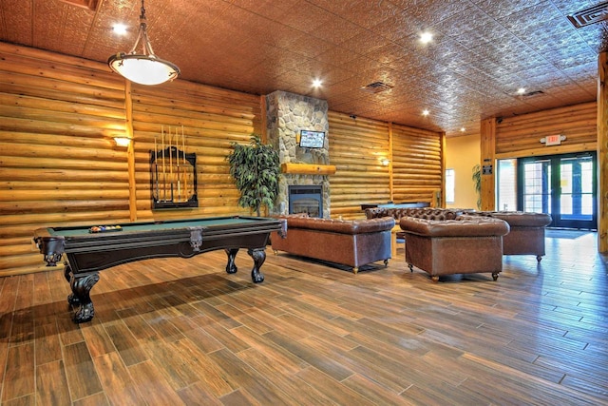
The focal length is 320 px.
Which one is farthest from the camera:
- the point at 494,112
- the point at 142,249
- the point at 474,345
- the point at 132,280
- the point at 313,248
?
the point at 494,112

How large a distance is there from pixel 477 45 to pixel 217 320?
18.1 feet

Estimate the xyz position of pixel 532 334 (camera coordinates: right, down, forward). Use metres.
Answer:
(1.80, 1.03, 2.55)

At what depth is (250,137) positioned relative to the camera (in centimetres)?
740

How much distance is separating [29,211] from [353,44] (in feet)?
18.6

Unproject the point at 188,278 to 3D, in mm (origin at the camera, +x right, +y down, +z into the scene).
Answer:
(-1619, 1053, 4535)

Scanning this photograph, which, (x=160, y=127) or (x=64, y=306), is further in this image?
(x=160, y=127)

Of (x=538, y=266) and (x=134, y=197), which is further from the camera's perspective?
(x=134, y=197)

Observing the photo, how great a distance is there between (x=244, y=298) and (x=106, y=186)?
12.3 feet

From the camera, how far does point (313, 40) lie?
16.2ft

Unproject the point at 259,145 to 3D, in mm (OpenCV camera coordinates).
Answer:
(-957, -1255, 7004)

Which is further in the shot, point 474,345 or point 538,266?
point 538,266

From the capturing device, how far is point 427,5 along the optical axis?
13.3 feet

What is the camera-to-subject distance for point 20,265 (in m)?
4.95

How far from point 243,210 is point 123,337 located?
4.82 m

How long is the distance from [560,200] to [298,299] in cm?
963

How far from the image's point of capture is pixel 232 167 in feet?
23.0

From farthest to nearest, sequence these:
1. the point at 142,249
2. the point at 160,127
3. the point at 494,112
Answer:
the point at 494,112, the point at 160,127, the point at 142,249

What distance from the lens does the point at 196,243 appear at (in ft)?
11.0

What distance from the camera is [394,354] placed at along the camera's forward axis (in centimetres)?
229

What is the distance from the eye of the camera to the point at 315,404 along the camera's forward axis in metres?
1.76

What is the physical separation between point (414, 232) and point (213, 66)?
178 inches

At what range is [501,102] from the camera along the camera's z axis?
8.52m
